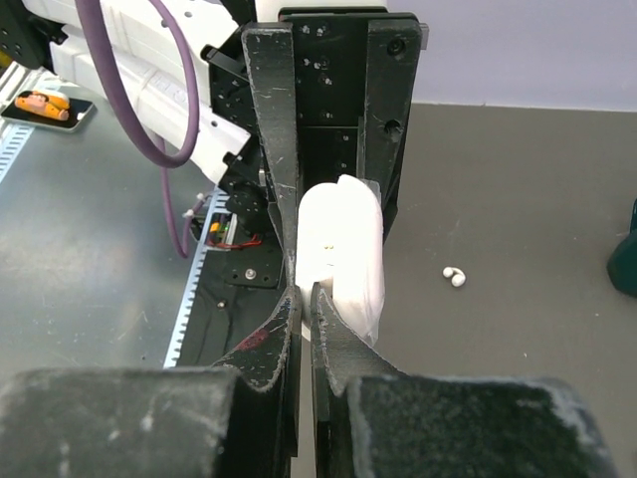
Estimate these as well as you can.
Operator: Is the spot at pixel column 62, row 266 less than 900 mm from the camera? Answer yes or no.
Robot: Yes
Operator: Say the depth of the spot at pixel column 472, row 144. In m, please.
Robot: Roughly 0.599 m
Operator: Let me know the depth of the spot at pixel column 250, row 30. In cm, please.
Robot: Roughly 15.7 cm
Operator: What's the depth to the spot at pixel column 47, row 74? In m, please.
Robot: Roughly 0.715 m
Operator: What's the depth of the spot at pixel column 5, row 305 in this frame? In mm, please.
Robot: Roughly 499 mm
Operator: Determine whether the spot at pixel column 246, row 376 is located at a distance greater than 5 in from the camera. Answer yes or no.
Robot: No
